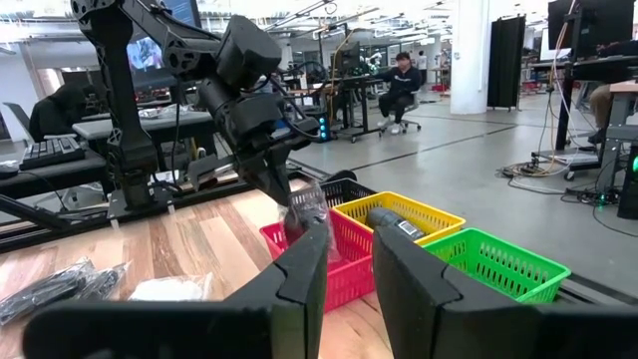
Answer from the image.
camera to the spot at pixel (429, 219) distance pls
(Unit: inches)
roughly 18.1 in
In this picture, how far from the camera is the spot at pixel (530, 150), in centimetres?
roughly 371.4 cm
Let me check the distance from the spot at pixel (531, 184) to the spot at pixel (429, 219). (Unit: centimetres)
roughly 293.3 cm
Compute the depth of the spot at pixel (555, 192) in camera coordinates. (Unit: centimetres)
roughly 264.7 cm
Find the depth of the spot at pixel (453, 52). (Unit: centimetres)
roughly 484.2 cm
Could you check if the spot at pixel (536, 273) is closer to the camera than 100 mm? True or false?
false
